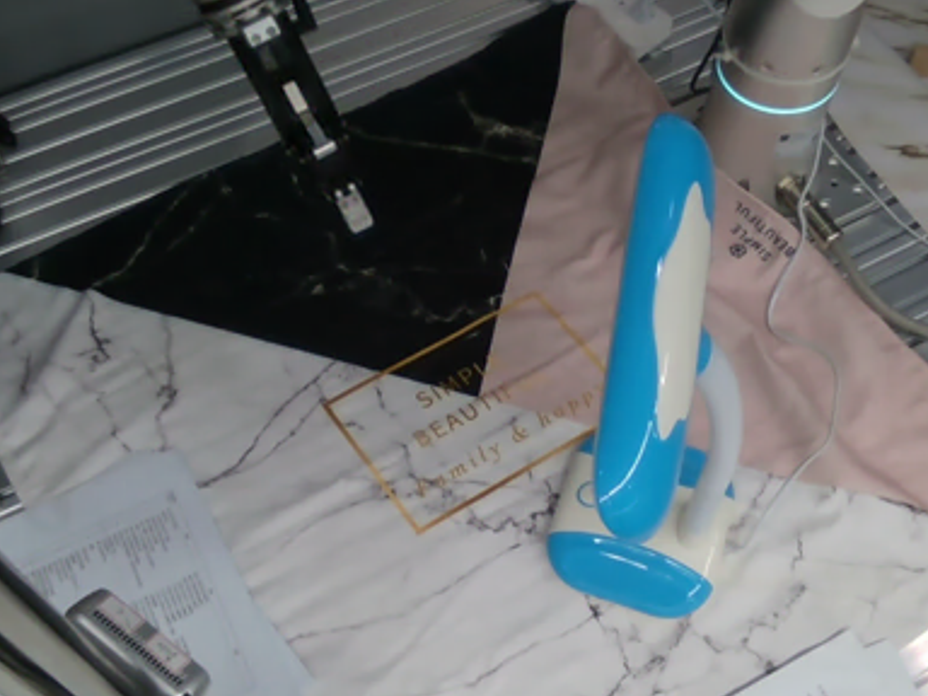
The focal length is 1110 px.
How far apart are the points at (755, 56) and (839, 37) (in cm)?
7.8
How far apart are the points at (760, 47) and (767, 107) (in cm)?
7.3
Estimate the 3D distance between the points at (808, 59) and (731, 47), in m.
0.080
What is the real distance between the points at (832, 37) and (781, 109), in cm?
9.5
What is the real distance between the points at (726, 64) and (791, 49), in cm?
8.6
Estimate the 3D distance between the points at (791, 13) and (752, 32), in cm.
5.2
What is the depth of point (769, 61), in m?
1.055
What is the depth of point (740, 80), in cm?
109.7
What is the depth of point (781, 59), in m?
1.047
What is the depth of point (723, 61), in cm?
111.1
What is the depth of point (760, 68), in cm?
106.8
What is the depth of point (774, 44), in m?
1.037
